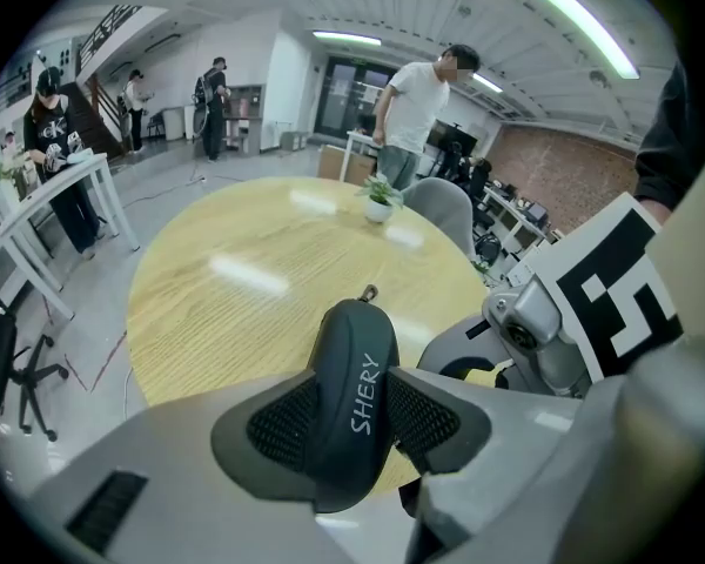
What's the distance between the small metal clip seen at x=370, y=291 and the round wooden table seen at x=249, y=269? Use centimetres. About 15.0 centimetres apart.
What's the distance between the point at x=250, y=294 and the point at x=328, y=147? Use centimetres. About 256.8 centimetres apart.
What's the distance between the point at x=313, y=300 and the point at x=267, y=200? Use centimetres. About 24.3 centimetres apart.
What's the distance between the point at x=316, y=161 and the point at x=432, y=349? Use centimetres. About 410.2 centimetres apart.
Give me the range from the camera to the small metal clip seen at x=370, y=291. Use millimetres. 212 millimetres.
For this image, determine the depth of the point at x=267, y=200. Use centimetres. That's 30.7 centimetres.
